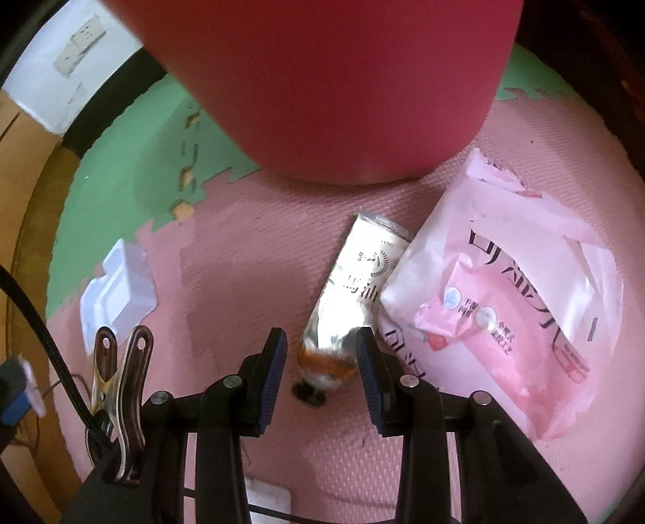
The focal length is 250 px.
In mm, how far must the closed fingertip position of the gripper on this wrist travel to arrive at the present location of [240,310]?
58

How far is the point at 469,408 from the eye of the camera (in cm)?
6.0

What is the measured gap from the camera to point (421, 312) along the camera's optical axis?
9.3 cm

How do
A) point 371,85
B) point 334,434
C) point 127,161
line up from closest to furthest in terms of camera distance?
point 371,85 < point 334,434 < point 127,161

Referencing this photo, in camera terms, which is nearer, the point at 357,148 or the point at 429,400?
the point at 429,400

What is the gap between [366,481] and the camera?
0.104 meters

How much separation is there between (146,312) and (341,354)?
16.5cm

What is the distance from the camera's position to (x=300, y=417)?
0.407ft

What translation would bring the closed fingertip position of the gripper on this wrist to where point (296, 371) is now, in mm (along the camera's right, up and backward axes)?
(-16, -21, -2)

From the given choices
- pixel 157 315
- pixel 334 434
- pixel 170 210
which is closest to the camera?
pixel 334 434

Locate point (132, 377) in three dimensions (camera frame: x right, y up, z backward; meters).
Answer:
(-0.066, -0.037, -0.061)

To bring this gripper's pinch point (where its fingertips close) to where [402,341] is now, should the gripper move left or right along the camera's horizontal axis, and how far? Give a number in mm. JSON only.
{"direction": "right", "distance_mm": 34}

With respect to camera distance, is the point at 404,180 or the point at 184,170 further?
the point at 184,170

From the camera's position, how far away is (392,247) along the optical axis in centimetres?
12.9

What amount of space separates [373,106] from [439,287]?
0.237 feet

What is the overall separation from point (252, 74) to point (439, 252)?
0.098 m

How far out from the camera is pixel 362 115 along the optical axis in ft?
0.252

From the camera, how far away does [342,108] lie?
0.074m

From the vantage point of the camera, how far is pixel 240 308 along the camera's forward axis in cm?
14.9

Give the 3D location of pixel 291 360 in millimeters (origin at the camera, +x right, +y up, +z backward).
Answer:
(-18, -52, -134)

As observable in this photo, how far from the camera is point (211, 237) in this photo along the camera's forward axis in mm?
171

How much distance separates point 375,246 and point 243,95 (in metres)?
0.097

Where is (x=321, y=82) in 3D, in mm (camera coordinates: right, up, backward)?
(-1, 60, -63)

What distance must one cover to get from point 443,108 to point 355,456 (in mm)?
173

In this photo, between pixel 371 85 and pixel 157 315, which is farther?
pixel 157 315

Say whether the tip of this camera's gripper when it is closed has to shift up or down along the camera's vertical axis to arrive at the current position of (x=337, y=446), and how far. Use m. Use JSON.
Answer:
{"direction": "down", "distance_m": 0.063}

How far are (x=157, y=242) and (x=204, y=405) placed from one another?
0.181 metres
